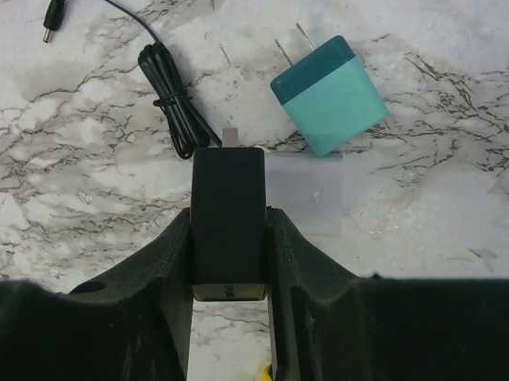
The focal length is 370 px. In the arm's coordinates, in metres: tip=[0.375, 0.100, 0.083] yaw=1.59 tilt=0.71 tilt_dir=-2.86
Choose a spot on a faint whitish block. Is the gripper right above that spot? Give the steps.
Faint whitish block: pixel (314, 199)
Going straight down, the gripper lands at: (237, 216)
Error right in the image ≈ 0.028 m
Error up in the image ≈ -0.004 m
Image right, in the arm's axes = (cos(yaw), sin(yaw)) = (cos(1.59), sin(1.59)) = (-0.019, 1.000)
Image up, in the arm's axes = (-sin(yaw), cos(yaw)) = (-1.000, -0.019)
Move = error right * image right + error up * image up = 0.028 * (-0.019, 1.000) + (-0.004) * (-1.000, -0.019) = (0.003, 0.028) m
Target = tip + move = (0.375, 0.100) + (0.003, 0.028) = (0.378, 0.128) m
Length of the move = sqrt(0.003^2 + 0.028^2) = 0.028 m
Lined up (within 0.02 m)? 0.028 >= 0.02, so no
